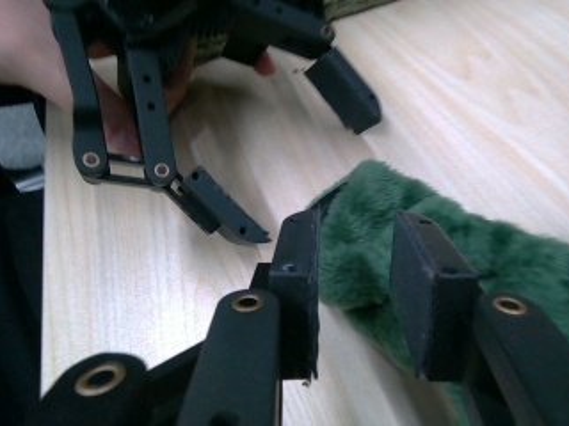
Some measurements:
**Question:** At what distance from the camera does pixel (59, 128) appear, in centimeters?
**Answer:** 25.1 centimeters.

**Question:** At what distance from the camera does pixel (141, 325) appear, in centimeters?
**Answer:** 16.2 centimeters.

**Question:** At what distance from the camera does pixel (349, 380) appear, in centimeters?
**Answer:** 13.4 centimeters.

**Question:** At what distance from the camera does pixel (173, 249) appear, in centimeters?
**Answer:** 18.0 centimeters.

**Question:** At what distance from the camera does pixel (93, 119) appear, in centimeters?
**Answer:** 14.0 centimeters.

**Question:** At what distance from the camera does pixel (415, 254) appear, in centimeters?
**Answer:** 7.8 centimeters.

